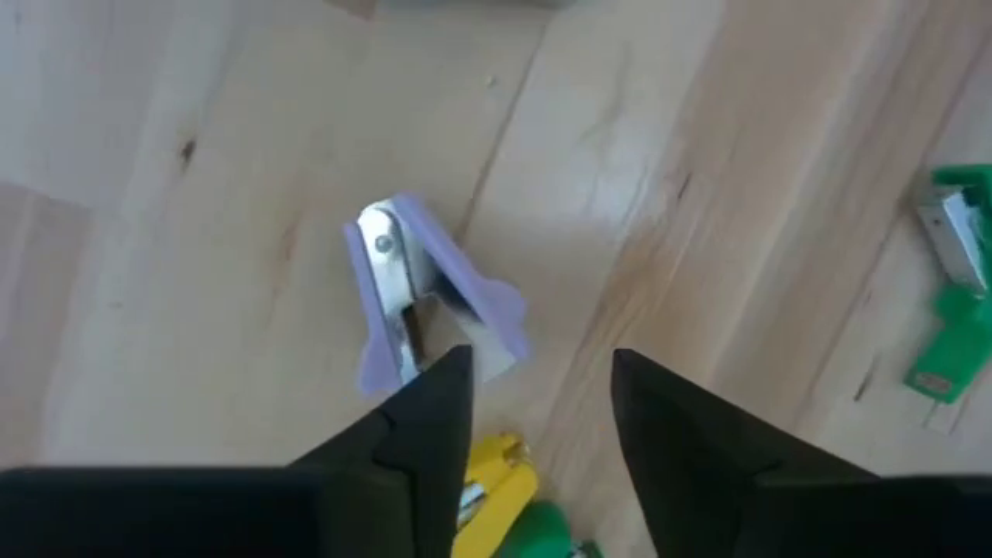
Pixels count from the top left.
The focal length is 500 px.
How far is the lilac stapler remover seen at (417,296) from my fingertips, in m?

0.047

